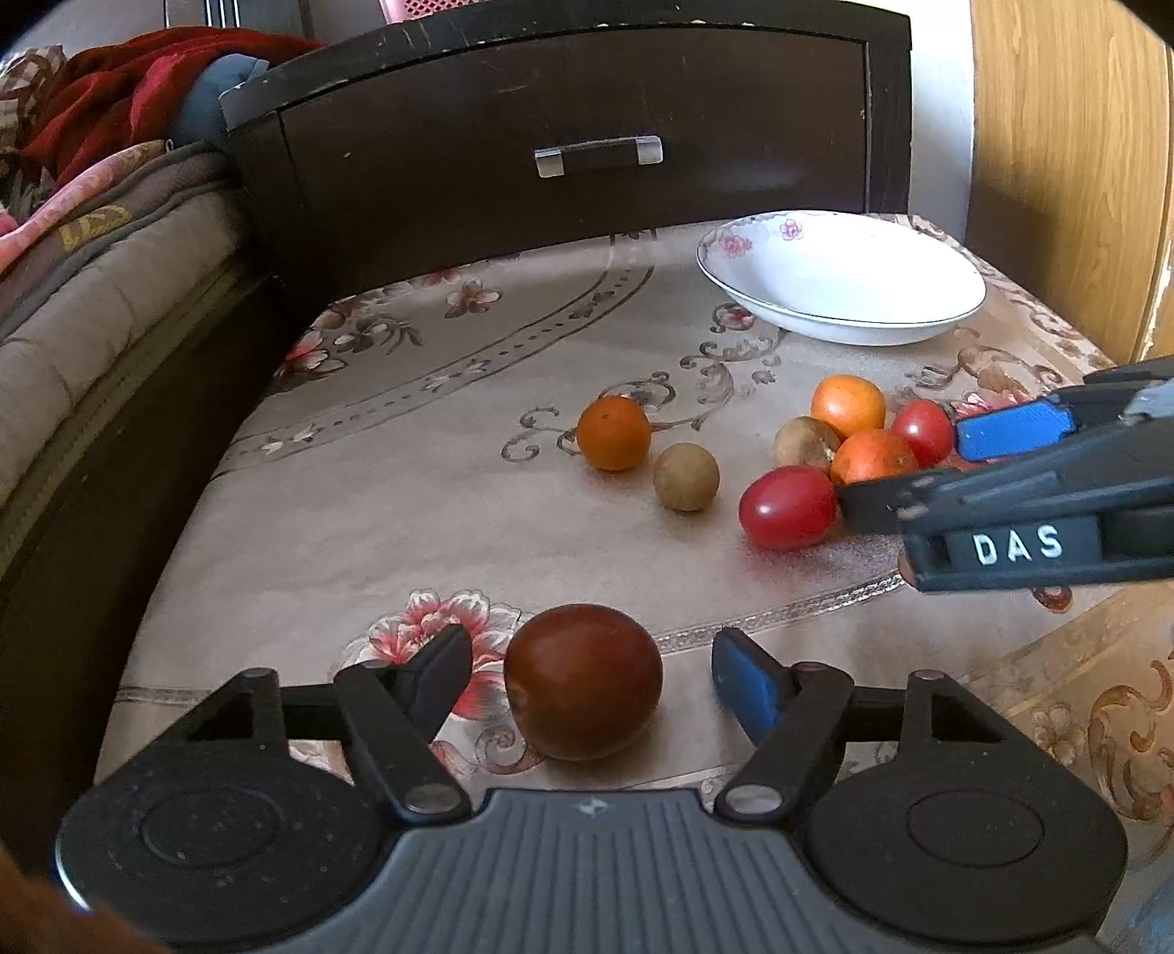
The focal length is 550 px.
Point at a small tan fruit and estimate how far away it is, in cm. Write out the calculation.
Position in the image: (687, 475)
Edges: (686, 442), (686, 511)
Size in the image = 511 - 442 = 69 px
True size ≈ 2.6 cm
Depth = focal length × true size / size in the image = 550 × 2.6 / 69 = 20.7 cm
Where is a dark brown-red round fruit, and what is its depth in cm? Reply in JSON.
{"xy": [585, 674], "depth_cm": 12.8}
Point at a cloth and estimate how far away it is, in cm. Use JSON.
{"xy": [197, 120], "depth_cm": 27.0}
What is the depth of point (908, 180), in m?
0.352
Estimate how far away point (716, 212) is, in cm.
37.7
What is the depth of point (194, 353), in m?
0.293
